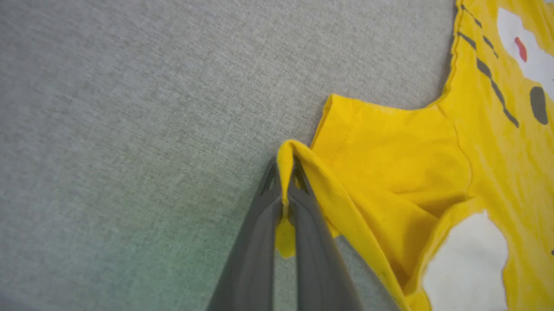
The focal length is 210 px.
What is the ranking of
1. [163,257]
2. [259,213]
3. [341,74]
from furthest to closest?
[341,74], [163,257], [259,213]

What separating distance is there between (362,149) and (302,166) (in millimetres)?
41

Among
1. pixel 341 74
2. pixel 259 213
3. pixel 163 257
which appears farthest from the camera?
pixel 341 74

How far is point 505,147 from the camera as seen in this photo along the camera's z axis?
14.6 centimetres

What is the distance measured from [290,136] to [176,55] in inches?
2.69

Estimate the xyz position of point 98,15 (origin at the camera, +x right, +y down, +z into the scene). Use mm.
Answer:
(-81, -61, 93)

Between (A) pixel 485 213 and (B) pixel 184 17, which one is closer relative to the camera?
(B) pixel 184 17

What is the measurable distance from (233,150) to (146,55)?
0.196 feet

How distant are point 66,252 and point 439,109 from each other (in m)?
0.213

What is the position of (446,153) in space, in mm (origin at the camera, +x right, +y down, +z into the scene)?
(108, 4, 131)

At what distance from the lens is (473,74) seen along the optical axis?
14.5cm

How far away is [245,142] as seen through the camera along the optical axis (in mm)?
106

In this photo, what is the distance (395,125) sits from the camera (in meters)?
0.125

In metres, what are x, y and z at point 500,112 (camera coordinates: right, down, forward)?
(0.167, -0.026, 0.149)

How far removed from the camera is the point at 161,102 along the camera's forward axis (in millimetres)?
98

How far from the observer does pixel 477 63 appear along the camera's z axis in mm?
147

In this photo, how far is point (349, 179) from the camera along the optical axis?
11.8 cm

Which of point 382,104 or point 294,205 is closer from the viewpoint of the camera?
point 294,205

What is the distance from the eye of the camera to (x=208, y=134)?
0.102m

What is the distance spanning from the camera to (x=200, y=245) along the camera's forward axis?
0.325 ft

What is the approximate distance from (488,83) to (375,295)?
0.169 metres

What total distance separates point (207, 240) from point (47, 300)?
0.070 metres
